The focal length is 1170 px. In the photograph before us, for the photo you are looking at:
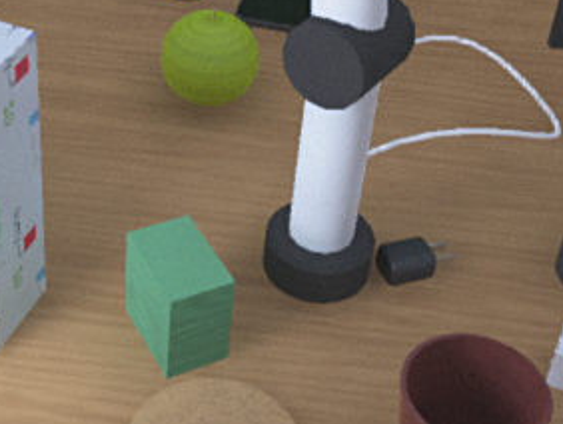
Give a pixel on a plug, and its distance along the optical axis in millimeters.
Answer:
(410, 261), 786 millimeters

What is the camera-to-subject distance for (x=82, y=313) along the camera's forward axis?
0.75 metres

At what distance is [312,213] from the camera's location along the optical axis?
2.444 feet

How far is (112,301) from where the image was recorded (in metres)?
0.76

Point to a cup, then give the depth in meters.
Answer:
(470, 411), 0.673 meters

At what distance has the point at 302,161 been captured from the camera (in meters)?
0.73

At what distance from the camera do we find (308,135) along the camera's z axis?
0.71 m

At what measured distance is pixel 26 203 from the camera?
0.69 m

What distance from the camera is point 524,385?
641 millimetres

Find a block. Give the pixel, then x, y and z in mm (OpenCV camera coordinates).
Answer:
(178, 295), at (-59, 48, 680)
